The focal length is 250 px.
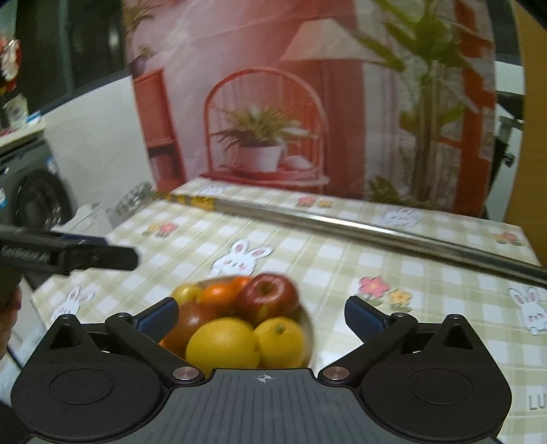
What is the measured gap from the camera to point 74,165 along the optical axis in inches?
48.24

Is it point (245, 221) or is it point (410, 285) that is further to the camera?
point (245, 221)

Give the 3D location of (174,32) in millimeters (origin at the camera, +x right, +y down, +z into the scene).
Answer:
(-300, -706, 621)

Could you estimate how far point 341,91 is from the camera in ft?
1.881

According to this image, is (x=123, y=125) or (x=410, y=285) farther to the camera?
(x=123, y=125)

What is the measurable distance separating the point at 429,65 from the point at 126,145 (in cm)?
148.8

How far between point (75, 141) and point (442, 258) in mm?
1757

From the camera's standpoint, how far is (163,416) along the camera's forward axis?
4.2cm

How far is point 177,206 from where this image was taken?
0.609 meters

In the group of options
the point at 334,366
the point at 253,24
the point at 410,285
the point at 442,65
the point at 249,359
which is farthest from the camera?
the point at 253,24

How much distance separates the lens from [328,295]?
0.317 metres

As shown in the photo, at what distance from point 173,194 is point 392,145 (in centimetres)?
60.3

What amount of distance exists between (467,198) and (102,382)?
0.819 meters

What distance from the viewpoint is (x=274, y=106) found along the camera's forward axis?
2.209 feet

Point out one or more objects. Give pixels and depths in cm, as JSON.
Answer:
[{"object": "large yellow orange", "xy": [222, 342], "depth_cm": 18.5}]

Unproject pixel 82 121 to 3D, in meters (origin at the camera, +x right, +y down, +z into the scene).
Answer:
(-1.065, -0.699, 1.121)

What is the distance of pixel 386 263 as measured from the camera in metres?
0.348

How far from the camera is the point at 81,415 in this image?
3.4 centimetres
